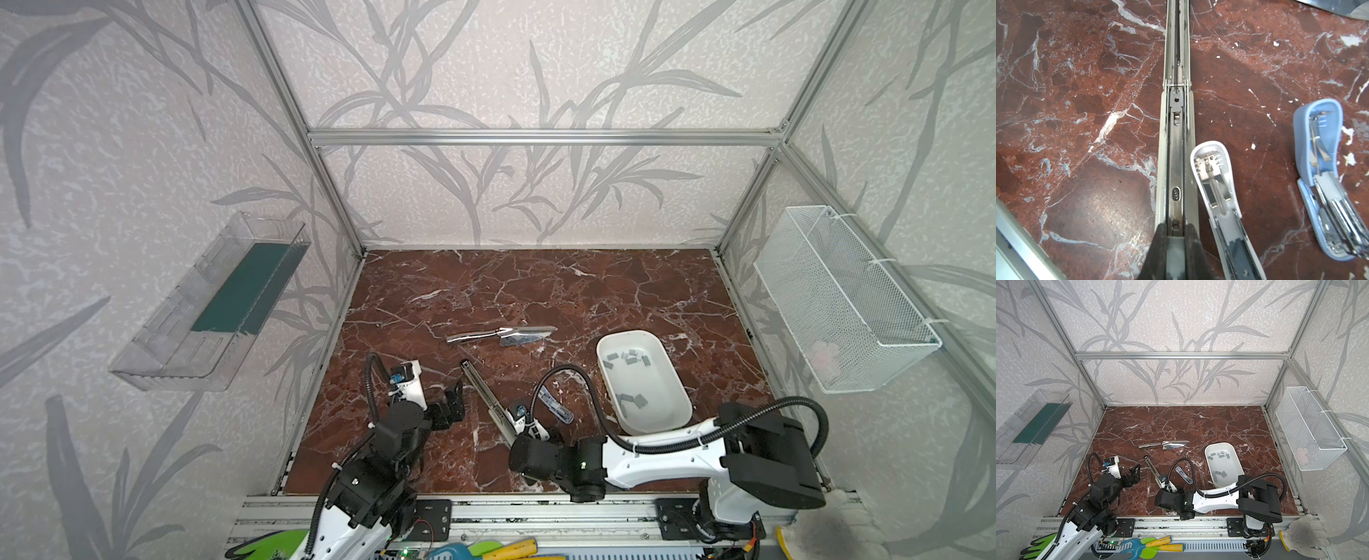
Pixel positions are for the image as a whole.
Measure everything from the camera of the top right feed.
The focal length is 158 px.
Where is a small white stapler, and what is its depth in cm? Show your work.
Location: (1216, 155)
Edge pixels: (1209, 219), (1239, 209)
Size in pixels = sqrt((1239 - 1209)^2 + (219 - 209)^2) = 32 px
Real size ≈ 2.4 cm
Depth = focal length * real size / size in pixels = 158 * 2.4 / 32 = 11.8 cm
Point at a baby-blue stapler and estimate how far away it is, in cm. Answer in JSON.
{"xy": [1318, 126], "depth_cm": 11.9}
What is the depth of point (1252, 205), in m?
0.135
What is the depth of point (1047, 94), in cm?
17.4
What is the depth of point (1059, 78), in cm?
17.8
